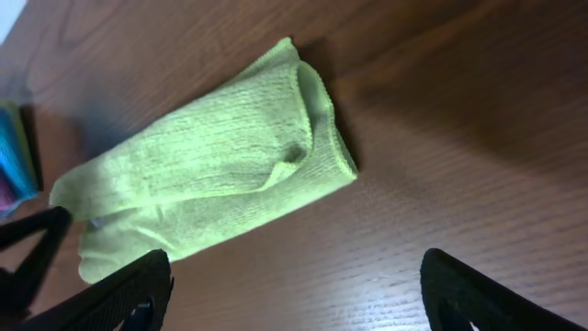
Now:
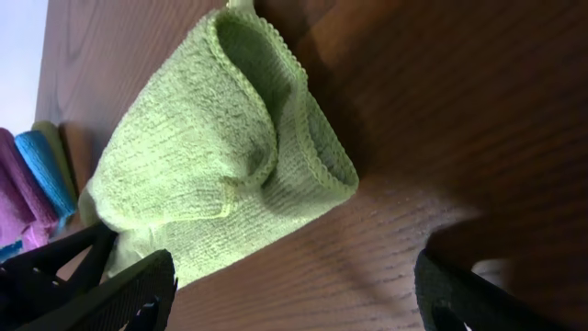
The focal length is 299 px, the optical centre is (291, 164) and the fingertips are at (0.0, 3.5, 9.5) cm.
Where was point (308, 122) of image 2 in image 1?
[336, 135]
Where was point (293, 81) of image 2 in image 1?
[325, 110]
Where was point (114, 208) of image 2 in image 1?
[130, 184]
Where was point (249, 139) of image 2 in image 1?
[293, 140]
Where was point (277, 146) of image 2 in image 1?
[313, 147]
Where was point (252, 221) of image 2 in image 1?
[285, 193]
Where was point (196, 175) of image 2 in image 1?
[230, 162]
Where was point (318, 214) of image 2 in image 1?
[334, 189]
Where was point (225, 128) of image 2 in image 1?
[280, 130]
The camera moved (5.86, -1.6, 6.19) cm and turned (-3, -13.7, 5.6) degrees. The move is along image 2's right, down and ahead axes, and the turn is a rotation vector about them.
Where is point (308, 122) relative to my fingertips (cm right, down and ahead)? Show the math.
Match in image 1: (336, 135)
Lens distortion: small
Corrected for the turn = (336, 135) rotated by (3, 13.7, -5.6) degrees = (410, 108)
Shift in x = 410 - 308 = 102 px
Pixels from centre = 410 - 291 = 119 px
Depth = (focal length * move right - pixels from centre * move ahead) / shift = (299 * 5.86 - 119 * 6.19) / 102 = (1752.14 - 736.61) / 102 = 1015.53 / 102 = 10.0 cm
Right of the camera = (x - centre x) * depth / focal length = (308 - 291) * 10.0 / 299 = 0.6 cm
Down from the camera = (y - centre y) * depth / focal length = (122 - 164) * 10.0 / 299 = -1.4 cm
Offset = (right, down, depth) - fingertips = (0.6, -1.4, 10.0) - (0.0, 3.5, 9.5) = (0.6, -4.9, 0.5) cm
Would closing now pinch that exact spot? no
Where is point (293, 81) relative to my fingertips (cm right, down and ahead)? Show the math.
Match in image 1: (325, 110)
Lens distortion: small
Corrected for the turn = (325, 110) rotated by (3, 13.7, -5.6) degrees = (395, 83)
Shift in x = 395 - 293 = 102 px
Pixels from centre = 395 - 291 = 104 px
Depth = (focal length * move right - pixels from centre * move ahead) / shift = (299 * 5.86 - 104 * 6.19) / 102 = (1752.14 - 643.76) / 102 = 1108.38 / 102 = 10.9 cm
Right of the camera = (x - centre x) * depth / focal length = (293 - 291) * 10.9 / 299 = 0.1 cm
Down from the camera = (y - centre y) * depth / focal length = (81 - 164) * 10.9 / 299 = -3.0 cm
Offset = (right, down, depth) - fingertips = (0.1, -3.0, 10.9) - (0.0, 3.5, 9.5) = (0.1, -6.5, 1.4) cm
Would closing now pinch that exact spot? no
